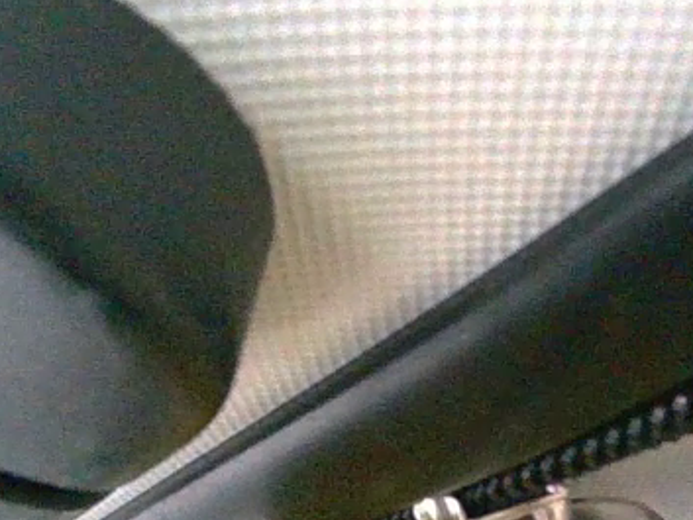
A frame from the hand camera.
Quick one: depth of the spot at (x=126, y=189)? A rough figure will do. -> Around 4 centimetres.
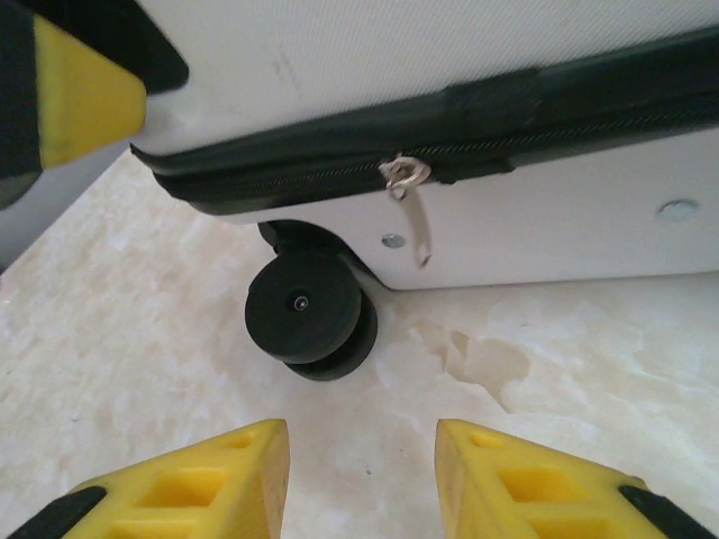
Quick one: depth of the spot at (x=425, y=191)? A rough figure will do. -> Around 14 centimetres.
